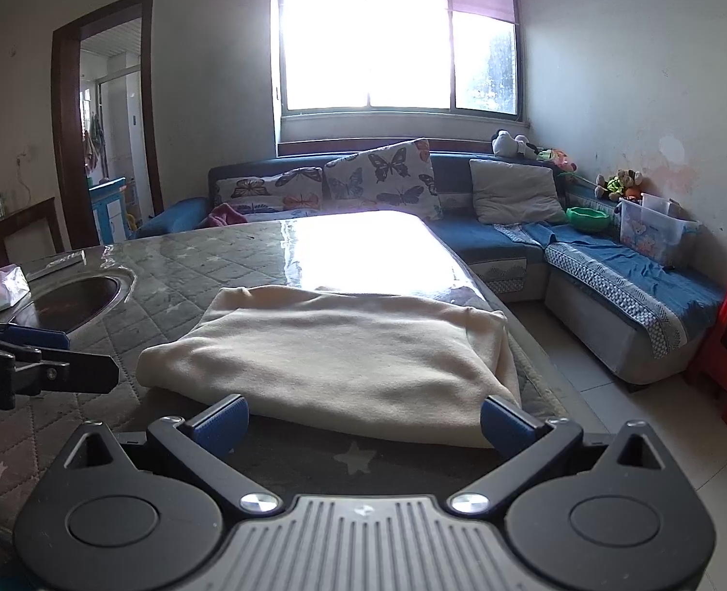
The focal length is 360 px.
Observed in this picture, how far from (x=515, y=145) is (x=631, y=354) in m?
1.627

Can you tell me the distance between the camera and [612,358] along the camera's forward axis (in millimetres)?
1180

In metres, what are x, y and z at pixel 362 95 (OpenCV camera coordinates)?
(-0.007, -1.632, 2.623)

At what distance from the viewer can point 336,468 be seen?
188 mm

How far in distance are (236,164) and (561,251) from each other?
1.821 meters

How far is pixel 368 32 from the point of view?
2.375 metres

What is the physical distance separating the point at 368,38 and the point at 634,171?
2217 millimetres

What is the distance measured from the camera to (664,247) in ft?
4.285

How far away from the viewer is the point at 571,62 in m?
1.943

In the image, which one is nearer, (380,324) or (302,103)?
(380,324)

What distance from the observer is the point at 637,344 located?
1034 mm

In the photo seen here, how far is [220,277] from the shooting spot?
1.516 ft

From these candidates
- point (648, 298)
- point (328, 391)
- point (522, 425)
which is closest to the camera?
point (522, 425)

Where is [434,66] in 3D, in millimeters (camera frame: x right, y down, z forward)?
(599, -1951, 2569)

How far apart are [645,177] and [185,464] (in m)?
2.434

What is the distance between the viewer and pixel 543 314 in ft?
5.426

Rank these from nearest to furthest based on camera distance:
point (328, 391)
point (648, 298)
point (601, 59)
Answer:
point (328, 391), point (648, 298), point (601, 59)

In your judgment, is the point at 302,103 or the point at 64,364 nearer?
the point at 64,364

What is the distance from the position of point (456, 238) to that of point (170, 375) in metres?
1.615

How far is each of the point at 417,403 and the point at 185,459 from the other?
6.11 inches

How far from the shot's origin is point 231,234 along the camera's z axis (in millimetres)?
662

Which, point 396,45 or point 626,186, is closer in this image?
point 626,186

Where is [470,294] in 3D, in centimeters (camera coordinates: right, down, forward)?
(11.8, -0.2, 38.6)
